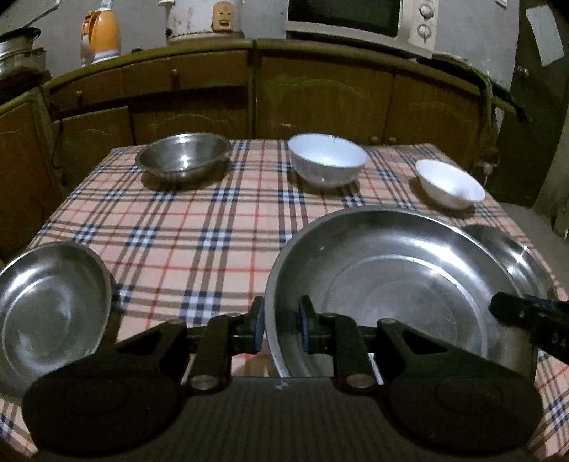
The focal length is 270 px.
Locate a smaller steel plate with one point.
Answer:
(49,305)

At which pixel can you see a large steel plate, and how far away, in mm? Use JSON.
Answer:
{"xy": [391, 284], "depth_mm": 202}

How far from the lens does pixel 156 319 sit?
0.748 ft

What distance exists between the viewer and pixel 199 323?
0.755 ft

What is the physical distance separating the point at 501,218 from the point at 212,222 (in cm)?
53.6

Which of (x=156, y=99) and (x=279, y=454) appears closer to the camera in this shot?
(x=279, y=454)

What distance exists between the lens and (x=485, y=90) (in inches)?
20.27

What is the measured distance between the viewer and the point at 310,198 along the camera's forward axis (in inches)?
15.65

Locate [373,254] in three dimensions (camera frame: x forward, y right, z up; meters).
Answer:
(0.219, 0.077, -0.010)

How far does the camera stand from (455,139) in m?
0.668

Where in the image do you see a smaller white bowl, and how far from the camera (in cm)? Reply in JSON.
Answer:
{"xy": [450, 183], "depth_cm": 44.8}

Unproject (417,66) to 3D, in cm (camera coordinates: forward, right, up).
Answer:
(53.8, 36.6, 48.4)

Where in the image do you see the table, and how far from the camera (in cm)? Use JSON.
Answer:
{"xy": [213, 227], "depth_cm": 33.3}

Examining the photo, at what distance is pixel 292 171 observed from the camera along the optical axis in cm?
45.9

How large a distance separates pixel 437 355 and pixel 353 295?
0.130 metres

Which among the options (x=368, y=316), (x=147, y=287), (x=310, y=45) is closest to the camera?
(x=368, y=316)

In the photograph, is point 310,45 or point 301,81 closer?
point 310,45

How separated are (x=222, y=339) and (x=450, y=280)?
0.206 metres

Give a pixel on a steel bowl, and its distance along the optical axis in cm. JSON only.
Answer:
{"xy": [183, 158], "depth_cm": 44.7}

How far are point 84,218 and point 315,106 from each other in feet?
1.978

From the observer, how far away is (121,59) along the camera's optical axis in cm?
51.2

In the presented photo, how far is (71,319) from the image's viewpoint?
203 millimetres
